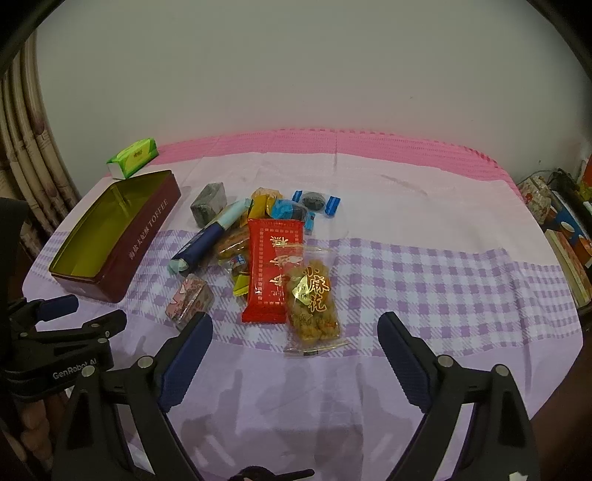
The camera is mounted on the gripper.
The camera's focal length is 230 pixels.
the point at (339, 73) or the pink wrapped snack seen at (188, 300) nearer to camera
pink wrapped snack seen at (188, 300)
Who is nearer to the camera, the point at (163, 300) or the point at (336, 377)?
point at (336, 377)
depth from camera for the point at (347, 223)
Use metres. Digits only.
0.263
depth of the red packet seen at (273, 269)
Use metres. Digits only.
0.204
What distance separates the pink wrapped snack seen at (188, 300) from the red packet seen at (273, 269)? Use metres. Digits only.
0.082
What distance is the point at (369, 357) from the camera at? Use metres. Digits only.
0.159
